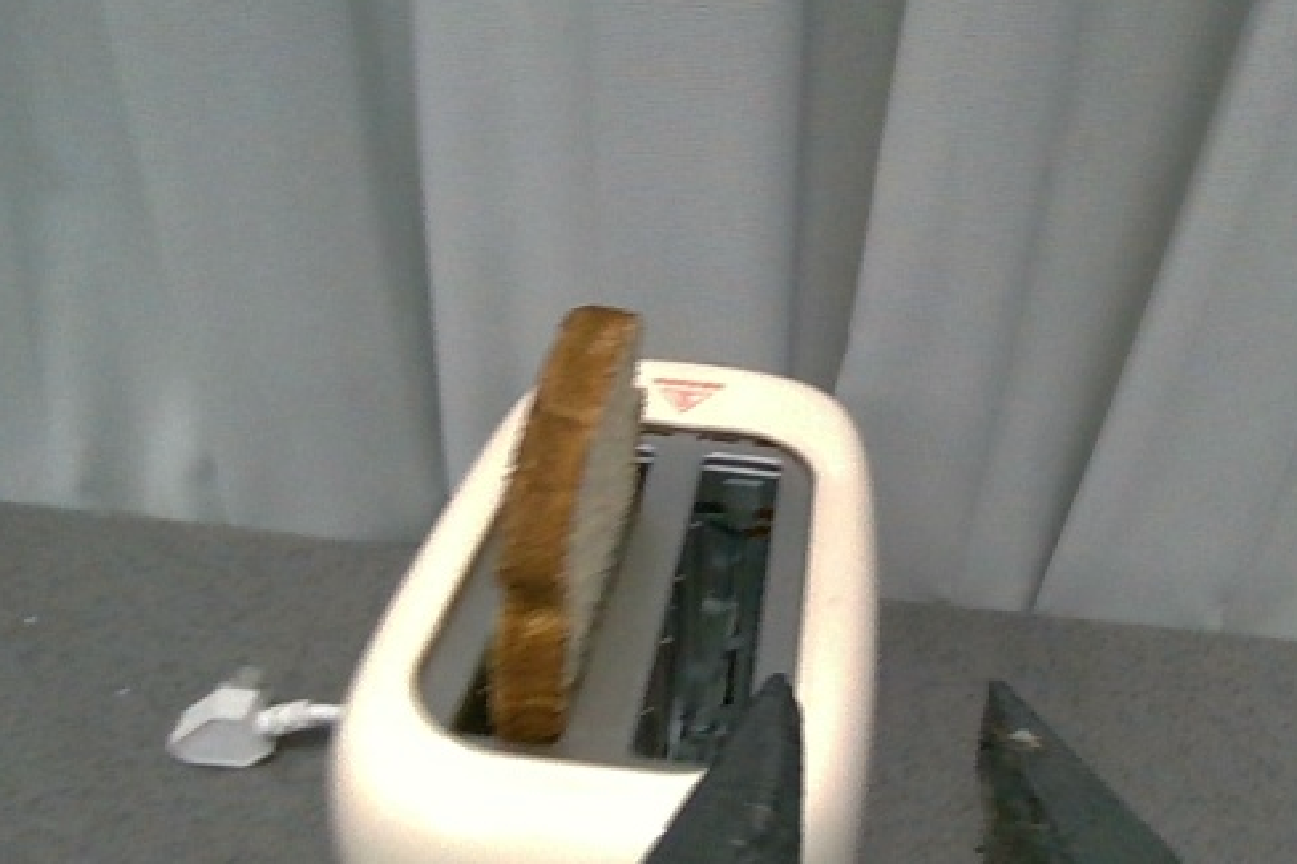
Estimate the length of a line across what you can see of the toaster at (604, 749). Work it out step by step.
True span: about 12.1 cm
Opposite edges: (333, 745), (867, 753)
Apparent span = sqrt((867 - 333)^2 + (753 - 745)^2) = 534 px
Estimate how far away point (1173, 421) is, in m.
0.473
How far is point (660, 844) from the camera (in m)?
0.076
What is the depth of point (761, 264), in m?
0.454
